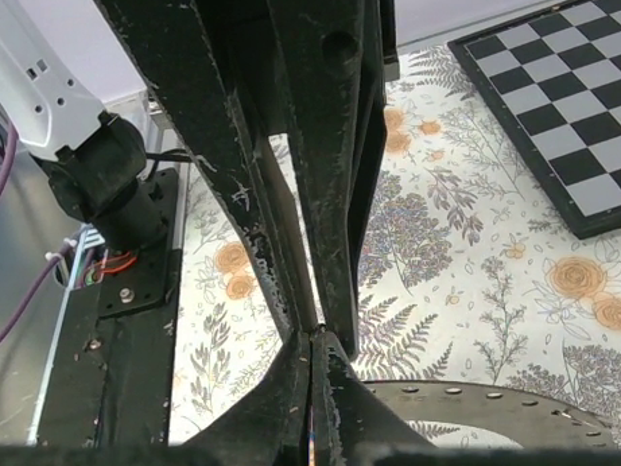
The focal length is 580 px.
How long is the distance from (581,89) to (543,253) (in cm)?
18.7

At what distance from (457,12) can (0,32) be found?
0.581m

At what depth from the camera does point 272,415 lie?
8.8cm

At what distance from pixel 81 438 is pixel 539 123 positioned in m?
0.484

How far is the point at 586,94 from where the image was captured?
54.3 centimetres

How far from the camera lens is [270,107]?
0.138 metres

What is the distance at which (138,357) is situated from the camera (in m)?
0.510

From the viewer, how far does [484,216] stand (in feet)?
1.662

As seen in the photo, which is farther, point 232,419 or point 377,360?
point 377,360

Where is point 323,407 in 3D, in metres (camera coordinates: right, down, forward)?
(0.002, 0.028, 0.092)

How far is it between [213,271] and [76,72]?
0.437 meters

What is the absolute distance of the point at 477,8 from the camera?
796 millimetres

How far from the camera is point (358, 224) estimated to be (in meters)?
0.171

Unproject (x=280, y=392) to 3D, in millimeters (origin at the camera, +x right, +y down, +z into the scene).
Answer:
(-5, 28, 99)

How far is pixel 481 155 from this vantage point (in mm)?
559

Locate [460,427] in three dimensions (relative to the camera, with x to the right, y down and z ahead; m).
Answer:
(0.102, 0.133, 0.387)

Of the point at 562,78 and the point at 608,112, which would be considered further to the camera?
the point at 562,78

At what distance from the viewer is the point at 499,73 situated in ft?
1.978

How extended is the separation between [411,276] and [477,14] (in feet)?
1.575

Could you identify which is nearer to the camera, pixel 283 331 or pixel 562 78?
pixel 283 331

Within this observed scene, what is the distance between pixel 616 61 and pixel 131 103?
0.606m

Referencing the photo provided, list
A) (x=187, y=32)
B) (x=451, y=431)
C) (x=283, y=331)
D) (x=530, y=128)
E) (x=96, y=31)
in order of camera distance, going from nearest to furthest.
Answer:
(x=187, y=32) → (x=283, y=331) → (x=451, y=431) → (x=530, y=128) → (x=96, y=31)

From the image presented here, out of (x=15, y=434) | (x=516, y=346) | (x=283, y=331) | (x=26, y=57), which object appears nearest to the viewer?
(x=283, y=331)
